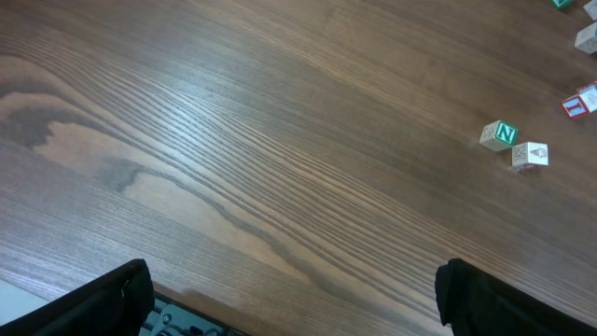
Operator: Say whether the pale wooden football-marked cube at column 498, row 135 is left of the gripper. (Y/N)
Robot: N
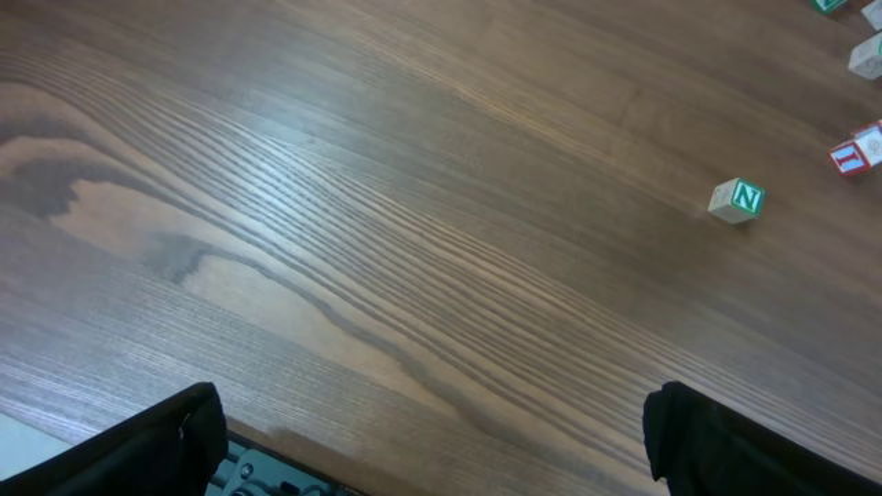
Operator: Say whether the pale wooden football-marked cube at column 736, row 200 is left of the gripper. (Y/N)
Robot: N
